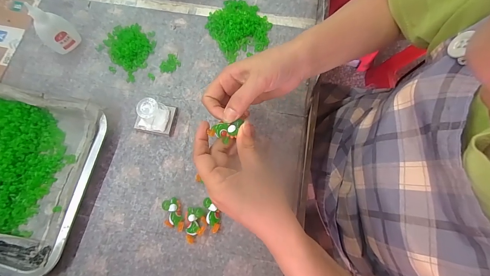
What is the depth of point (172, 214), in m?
0.32
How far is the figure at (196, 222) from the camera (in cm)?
31.4
